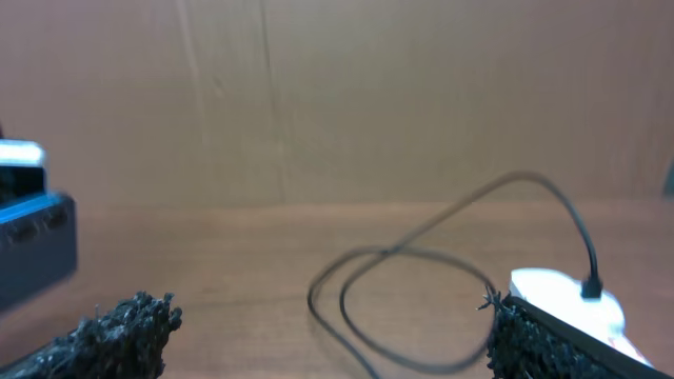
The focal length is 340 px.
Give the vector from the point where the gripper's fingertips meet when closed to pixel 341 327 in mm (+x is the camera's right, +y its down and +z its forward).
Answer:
(8, 112, 263)

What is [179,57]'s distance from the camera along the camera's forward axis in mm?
577

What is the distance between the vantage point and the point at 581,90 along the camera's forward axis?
1.782 ft

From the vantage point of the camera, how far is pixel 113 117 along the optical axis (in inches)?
24.76

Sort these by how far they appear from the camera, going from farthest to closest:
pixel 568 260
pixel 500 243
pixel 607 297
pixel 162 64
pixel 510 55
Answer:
pixel 162 64 > pixel 510 55 > pixel 500 243 > pixel 568 260 > pixel 607 297

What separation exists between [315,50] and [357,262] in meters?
0.344

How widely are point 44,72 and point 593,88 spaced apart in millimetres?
937

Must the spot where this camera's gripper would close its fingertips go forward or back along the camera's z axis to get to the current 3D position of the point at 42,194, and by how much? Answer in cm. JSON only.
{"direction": "forward", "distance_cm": 15.2}

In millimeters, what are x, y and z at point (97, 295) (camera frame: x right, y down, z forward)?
(-304, 138, 435)

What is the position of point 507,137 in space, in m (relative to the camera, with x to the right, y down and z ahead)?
(0.296, -0.087, 0.582)

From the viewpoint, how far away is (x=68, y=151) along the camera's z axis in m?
0.663

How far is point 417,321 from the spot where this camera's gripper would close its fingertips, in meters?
0.297

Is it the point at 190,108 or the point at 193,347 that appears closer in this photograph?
the point at 193,347

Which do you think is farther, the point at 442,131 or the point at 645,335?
the point at 442,131

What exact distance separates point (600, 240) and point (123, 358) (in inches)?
22.84

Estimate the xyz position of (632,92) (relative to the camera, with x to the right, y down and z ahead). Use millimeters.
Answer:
(475, -153, 538)

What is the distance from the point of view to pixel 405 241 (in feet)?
1.665

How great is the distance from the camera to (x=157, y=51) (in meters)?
0.576

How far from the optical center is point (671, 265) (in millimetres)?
414

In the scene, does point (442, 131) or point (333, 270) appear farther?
point (442, 131)

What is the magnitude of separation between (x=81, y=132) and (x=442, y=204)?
2.270ft

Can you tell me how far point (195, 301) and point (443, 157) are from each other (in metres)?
0.452

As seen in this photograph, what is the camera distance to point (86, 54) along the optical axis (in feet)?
1.930

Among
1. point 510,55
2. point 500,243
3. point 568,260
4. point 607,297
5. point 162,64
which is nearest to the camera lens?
point 607,297

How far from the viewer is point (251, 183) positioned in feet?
2.149

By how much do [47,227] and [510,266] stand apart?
465 millimetres

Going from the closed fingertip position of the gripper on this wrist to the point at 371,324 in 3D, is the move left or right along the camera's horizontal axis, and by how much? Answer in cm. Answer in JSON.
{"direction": "right", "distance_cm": 3.9}
